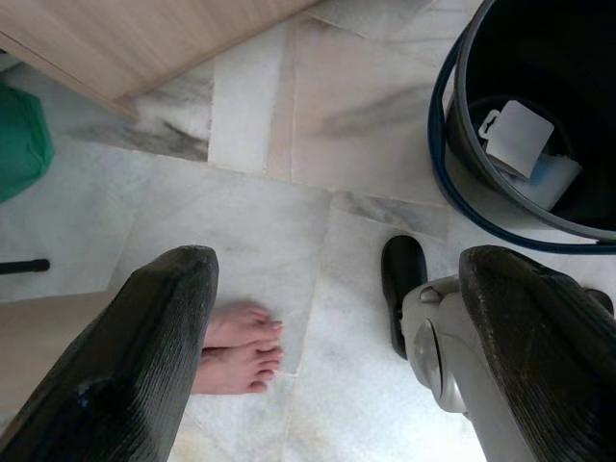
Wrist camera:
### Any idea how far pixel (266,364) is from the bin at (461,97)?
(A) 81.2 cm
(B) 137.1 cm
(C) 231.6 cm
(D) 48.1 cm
(D)

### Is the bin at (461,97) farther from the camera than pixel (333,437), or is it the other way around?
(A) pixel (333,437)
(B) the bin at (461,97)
(A)

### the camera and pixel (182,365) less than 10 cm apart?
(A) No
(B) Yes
(B)

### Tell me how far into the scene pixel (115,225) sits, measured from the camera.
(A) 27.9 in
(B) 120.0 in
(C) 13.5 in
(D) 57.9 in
(A)

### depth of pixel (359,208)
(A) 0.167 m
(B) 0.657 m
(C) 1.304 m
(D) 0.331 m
(B)

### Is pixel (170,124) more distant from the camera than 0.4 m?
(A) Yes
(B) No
(A)

